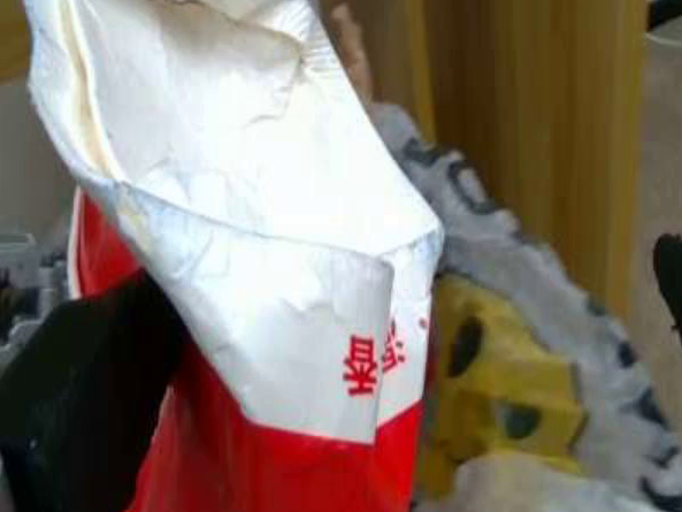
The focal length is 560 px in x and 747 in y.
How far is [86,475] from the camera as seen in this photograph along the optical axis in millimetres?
84

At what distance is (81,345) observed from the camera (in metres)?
0.089

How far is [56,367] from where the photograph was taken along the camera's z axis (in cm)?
8.5

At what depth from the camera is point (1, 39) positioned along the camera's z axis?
1.369 feet

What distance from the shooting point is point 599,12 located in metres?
0.409
